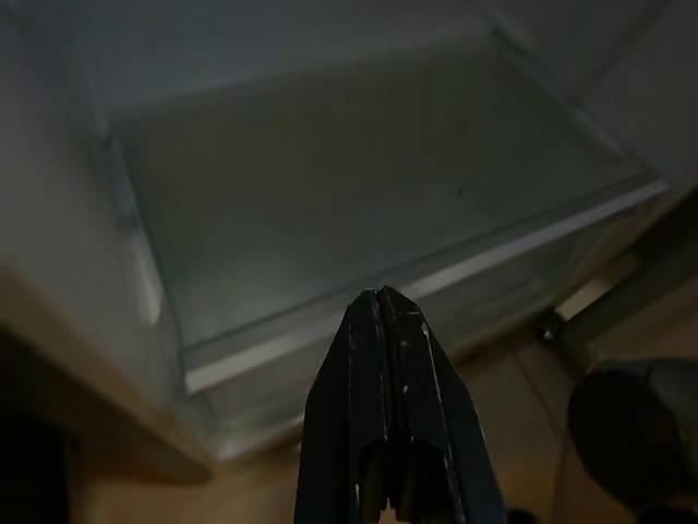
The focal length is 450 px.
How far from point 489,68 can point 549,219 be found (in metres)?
0.252

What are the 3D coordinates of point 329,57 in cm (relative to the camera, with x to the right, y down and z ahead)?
(-2.7, -21.1, 46.0)

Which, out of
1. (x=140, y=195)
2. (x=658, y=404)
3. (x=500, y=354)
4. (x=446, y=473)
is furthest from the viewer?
(x=500, y=354)

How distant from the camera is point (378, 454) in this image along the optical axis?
6.7cm

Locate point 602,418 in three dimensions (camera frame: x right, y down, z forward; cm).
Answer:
(17.3, 11.2, 30.9)

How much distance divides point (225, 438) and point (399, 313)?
0.404 m

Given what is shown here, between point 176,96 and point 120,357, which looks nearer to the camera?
point 120,357

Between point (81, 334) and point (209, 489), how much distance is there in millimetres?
429

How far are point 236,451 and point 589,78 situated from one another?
521mm

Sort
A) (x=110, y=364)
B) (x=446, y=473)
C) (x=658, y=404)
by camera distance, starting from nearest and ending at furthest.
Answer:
(x=446, y=473) → (x=110, y=364) → (x=658, y=404)

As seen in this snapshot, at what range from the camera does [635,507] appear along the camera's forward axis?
290 millimetres

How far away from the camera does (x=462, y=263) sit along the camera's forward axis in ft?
1.102

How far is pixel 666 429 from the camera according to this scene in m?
0.273

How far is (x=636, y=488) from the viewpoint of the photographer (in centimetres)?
28.9

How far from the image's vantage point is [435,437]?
6.5 cm

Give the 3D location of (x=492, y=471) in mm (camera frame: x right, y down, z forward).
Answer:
(20, 31, 64)

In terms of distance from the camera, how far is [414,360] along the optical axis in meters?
0.076

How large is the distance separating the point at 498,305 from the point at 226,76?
41.1 centimetres

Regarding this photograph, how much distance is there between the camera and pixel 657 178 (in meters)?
0.426

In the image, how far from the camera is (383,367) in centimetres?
7.7

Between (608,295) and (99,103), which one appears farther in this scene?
(608,295)

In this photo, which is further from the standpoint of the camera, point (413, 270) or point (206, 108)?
point (206, 108)

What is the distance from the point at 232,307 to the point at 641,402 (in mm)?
403
